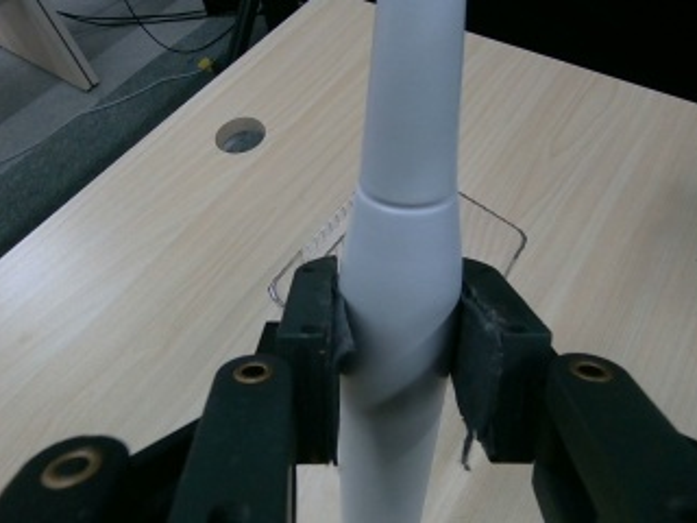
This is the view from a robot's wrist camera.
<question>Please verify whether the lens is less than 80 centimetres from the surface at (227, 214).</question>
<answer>Yes.</answer>
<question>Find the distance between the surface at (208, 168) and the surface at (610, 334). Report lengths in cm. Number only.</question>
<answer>36.0</answer>
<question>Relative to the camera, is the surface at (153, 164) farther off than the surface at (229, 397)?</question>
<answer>Yes.</answer>
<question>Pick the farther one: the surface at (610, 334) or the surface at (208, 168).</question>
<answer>surface at (208, 168)</answer>
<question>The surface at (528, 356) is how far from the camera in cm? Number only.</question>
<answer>7.4</answer>
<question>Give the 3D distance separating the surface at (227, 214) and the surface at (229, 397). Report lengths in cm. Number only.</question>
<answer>36.0</answer>
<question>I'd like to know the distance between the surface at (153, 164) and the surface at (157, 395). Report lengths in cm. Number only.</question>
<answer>22.5</answer>
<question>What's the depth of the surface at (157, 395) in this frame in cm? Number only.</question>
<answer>33.0</answer>
